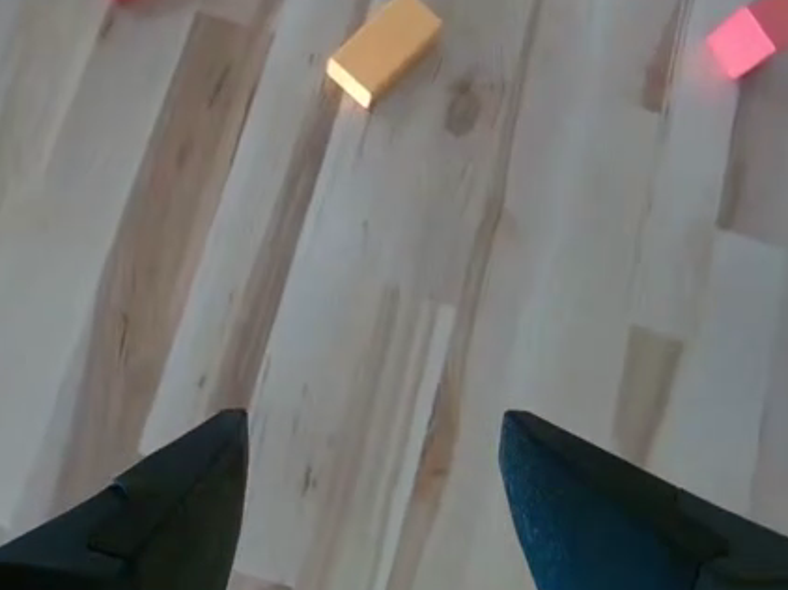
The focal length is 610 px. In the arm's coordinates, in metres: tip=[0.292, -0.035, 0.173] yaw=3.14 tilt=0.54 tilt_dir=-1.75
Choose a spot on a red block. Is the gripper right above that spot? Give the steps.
Red block: pixel (755, 34)
Where the gripper would land: (311, 445)
Gap right in the picture ≈ 0.238 m
Gap up in the picture ≈ 0.217 m
Picture right, in the arm's axes = (cos(yaw), sin(yaw)) = (cos(3.14), sin(3.14)) = (-1.000, 0.002)
Picture up, in the arm's axes = (-sin(yaw), cos(yaw)) = (-0.002, -1.000)
Move = gap right * picture right + gap up * picture up = 0.238 * (-1.000, 0.002) + 0.217 * (-0.002, -1.000) = (-0.238, -0.217) m
Target = tip + move = (0.292, -0.035) + (-0.238, -0.217) = (0.054, -0.252) m
Length of the move = sqrt((-0.238)^2 + (-0.217)^2) = 0.322 m
Lined up (within 0.02 m)? 0.322 >= 0.02, so no
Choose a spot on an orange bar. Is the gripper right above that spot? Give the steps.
Orange bar: pixel (385, 49)
Where the gripper would land: (311, 445)
Gap right in the picture ≈ 0.037 m
Gap up in the picture ≈ 0.201 m
Picture right, in the arm's axes = (cos(yaw), sin(yaw)) = (cos(3.14), sin(3.14)) = (-1.000, 0.002)
Picture up, in the arm's axes = (-sin(yaw), cos(yaw)) = (-0.002, -1.000)
Move = gap right * picture right + gap up * picture up = 0.037 * (-1.000, 0.002) + 0.201 * (-0.002, -1.000) = (-0.037, -0.201) m
Target = tip + move = (0.292, -0.035) + (-0.037, -0.201) = (0.255, -0.236) m
Length of the move = sqrt((-0.037)^2 + (-0.201)^2) = 0.204 m
Lined up (within 0.02 m)? 0.204 >= 0.02, so no
